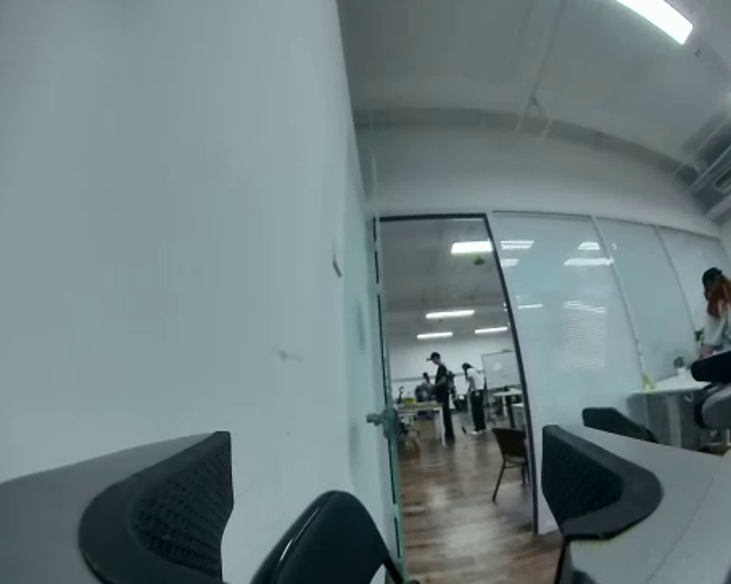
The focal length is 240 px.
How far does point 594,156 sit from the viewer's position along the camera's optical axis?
6.393 ft

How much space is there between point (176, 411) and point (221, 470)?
68 millimetres

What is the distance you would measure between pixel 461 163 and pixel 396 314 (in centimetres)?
296.1

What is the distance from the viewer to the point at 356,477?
578 mm

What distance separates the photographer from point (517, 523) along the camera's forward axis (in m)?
1.053

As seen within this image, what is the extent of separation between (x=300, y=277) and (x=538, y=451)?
66.87 inches

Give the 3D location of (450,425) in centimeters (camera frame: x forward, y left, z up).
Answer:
(372.0, -145.8, -234.5)

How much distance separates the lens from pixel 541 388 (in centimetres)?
124.9

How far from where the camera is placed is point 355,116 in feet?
6.907

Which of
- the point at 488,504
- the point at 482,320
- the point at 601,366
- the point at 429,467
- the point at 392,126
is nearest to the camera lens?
the point at 601,366

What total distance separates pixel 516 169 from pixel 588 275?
3.821ft

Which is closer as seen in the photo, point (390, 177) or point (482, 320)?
point (390, 177)

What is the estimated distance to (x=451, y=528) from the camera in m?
1.212

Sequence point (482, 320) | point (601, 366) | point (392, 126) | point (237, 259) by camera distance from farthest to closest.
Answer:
point (482, 320) → point (392, 126) → point (601, 366) → point (237, 259)

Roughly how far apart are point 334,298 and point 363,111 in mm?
2219

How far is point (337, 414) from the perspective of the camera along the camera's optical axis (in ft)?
1.660

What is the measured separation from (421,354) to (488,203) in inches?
117.30

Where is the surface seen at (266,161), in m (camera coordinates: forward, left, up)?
(0.284, 0.126, 0.165)

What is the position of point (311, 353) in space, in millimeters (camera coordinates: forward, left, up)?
(399, 92, -102)

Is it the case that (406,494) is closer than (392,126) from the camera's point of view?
Yes

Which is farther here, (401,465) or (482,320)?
(482,320)

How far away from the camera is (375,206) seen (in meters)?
1.876

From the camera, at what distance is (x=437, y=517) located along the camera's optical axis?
1.409 meters
